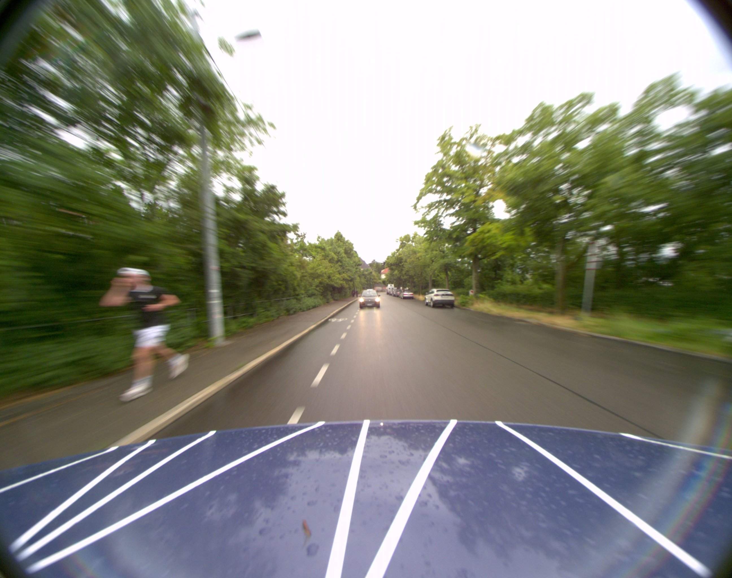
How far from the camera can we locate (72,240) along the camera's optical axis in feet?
13.2

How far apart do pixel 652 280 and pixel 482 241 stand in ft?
25.0

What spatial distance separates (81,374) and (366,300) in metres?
16.8

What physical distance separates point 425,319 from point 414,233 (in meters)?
37.0

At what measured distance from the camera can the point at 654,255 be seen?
398 inches

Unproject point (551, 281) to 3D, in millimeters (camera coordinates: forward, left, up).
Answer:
(16514, -11858, 667)

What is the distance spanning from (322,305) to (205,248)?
55.1 ft

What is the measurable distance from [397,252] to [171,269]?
45143 millimetres

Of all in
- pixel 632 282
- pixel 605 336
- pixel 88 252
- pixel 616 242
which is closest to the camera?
pixel 88 252

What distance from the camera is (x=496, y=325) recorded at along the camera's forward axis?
11.1m

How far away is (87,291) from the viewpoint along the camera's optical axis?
447cm

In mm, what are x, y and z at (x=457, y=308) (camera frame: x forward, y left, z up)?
(20258, -7080, -1327)

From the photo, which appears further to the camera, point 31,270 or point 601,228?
point 601,228

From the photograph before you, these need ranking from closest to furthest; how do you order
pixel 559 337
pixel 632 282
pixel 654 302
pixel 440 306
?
pixel 559 337
pixel 654 302
pixel 632 282
pixel 440 306

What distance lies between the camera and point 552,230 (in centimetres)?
1016

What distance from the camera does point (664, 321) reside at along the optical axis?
976cm

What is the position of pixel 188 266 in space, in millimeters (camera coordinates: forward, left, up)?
(7768, 5401, 762)

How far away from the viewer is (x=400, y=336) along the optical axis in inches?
349

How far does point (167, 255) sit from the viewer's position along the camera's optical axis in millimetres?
6432

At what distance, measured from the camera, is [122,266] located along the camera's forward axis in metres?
5.03

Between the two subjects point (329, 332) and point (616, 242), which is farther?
point (616, 242)

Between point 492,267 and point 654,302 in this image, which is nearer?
point 654,302

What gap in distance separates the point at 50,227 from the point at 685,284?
20573 millimetres
